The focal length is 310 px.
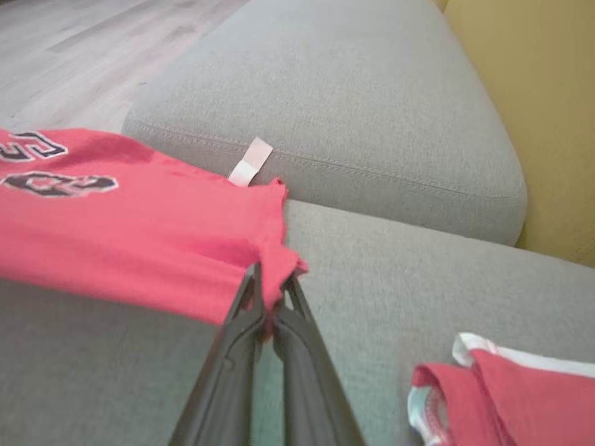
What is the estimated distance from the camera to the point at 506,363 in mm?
148

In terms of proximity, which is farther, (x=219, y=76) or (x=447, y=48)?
(x=447, y=48)

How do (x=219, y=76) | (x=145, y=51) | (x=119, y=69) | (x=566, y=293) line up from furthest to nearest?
1. (x=145, y=51)
2. (x=119, y=69)
3. (x=219, y=76)
4. (x=566, y=293)

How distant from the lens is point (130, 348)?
0.142m

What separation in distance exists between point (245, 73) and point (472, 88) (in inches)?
14.44

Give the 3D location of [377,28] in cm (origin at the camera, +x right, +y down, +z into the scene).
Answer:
(15.5, -38.0, 63.9)

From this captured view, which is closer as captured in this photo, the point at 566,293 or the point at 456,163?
the point at 566,293

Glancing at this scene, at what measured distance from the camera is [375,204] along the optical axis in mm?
376

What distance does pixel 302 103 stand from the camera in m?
0.407

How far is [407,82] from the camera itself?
0.478 metres

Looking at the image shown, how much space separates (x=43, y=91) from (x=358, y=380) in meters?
1.406

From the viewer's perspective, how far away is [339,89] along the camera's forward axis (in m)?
0.433

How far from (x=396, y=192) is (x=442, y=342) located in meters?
0.221

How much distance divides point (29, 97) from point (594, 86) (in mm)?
1453

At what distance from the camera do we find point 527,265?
0.872ft

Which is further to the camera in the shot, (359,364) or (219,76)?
(219,76)

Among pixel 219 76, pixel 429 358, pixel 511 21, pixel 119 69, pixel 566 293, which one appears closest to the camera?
pixel 429 358

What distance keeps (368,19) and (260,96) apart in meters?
0.420

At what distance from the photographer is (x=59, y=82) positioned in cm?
108.4

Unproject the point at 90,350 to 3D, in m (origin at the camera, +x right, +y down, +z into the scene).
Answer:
(-0.104, 0.064, 0.138)

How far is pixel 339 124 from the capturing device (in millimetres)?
392

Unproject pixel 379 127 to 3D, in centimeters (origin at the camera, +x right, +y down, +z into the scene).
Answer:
(9.9, -11.7, 39.6)

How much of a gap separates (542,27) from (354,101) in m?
0.358
